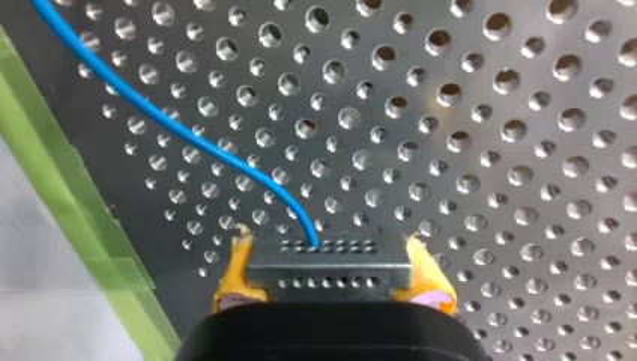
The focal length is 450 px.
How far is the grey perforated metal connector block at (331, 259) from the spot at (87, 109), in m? My estimate is 0.160 m.
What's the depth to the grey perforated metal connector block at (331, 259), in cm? Estimated at 11.6 cm.
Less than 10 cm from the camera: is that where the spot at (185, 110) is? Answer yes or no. no
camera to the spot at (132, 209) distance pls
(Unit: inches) The camera is 9.6 in from the spot at (132, 209).
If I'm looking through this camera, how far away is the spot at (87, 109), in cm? Roughly 21.5 cm.
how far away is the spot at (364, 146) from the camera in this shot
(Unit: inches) I'd estimate 7.6 in.
